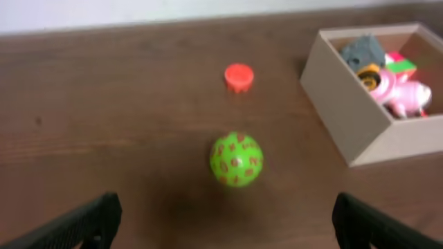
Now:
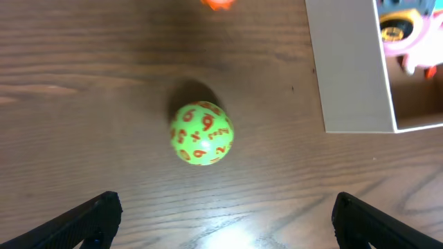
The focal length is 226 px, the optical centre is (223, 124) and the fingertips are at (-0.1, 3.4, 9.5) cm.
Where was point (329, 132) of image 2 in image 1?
[352, 165]
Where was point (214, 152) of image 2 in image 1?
[248, 162]
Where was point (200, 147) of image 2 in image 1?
[236, 156]
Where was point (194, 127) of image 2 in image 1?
[230, 141]
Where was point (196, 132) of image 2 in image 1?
[232, 144]
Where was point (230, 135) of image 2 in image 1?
[260, 152]
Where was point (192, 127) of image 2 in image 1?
[229, 141]
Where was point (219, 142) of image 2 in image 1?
[251, 153]
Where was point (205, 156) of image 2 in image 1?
[240, 166]
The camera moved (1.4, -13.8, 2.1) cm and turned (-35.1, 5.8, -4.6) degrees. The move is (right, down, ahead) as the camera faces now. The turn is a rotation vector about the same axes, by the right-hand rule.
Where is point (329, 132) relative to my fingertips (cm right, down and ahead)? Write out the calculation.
Same point in image 1: (352, 165)
Lens distortion: small
With the camera's turn undone = (352, 165) rotated by (35.1, -5.8, 4.6) degrees = (332, 31)
Disparity in y = 31 − 132 = -101 px
Pixels from centre = 31 − 124 = -93 px
Depth = (focal length × move down − pixels from centre × move ahead) ÷ disparity = (226 × (-13.8) − (-93) × 2.1) ÷ (-101) = (-3118.8 − (-195.3)) ÷ (-101) = -2923.5 ÷ (-101) = 28.9 cm
Right of the camera = (x − centre x) × depth ÷ focal length = (329 − 223) × 28.9 ÷ 226 = 13.6 cm
Down from the camera = (y − centre y) × depth ÷ focal length = (132 − 124) × 28.9 ÷ 226 = 1.0 cm
From the fingertips = (right, down, depth) − fingertips = (13.6, 1.0, 28.9) − (-0.1, 3.4, 9.5) = (13.7, -2.4, 19.4) cm
Would closing now pinch that exact spot? no
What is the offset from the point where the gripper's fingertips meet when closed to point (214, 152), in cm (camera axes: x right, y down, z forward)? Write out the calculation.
Same point in image 1: (248, 162)
Lens distortion: small
With the camera's turn undone = (248, 162) rotated by (35.1, -5.8, 4.6) degrees = (228, 17)
Disparity in y = 17 − 152 = -135 px
Pixels from centre = 17 − 124 = -107 px
Depth = (focal length × move down − pixels from centre × move ahead) ÷ disparity = (226 × (-13.8) − (-107) × 2.1) ÷ (-135) = (-3118.8 − (-224.7)) ÷ (-135) = -2894.1 ÷ (-135) = 21.4 cm
Right of the camera = (x − centre x) × depth ÷ focal length = (214 − 223) × 21.4 ÷ 226 = -0.9 cm
Down from the camera = (y − centre y) × depth ÷ focal length = (152 − 124) × 21.4 ÷ 226 = 2.7 cm
From the fingertips = (right, down, depth) − fingertips = (-0.9, 2.7, 21.4) − (-0.1, 3.4, 9.5) = (-0.8, -0.7, 11.9) cm
Would closing now pinch that exact spot? no
